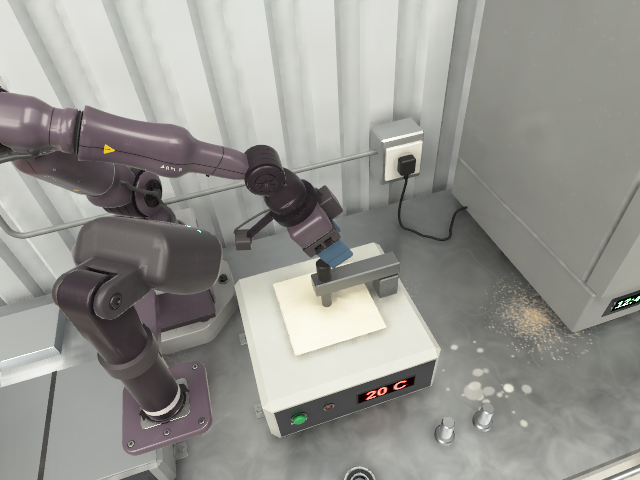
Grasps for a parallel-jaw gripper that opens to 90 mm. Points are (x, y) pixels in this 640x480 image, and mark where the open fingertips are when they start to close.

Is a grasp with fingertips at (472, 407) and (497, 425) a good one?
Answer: Yes

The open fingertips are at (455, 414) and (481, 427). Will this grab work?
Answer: No

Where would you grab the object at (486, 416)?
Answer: [[471, 410], [496, 424]]

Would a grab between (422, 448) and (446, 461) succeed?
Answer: No

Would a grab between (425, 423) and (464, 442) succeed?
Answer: Yes

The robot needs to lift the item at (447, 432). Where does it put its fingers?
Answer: [[430, 430], [461, 432]]

